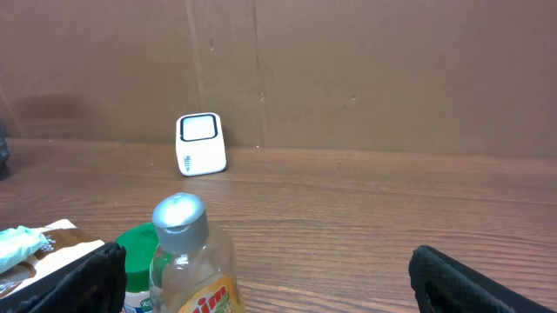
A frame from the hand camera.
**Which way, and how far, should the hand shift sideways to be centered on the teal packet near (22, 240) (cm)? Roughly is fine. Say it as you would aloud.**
twenty-nine centimetres left

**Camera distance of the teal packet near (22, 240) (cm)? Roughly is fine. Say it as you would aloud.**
thirty-one centimetres

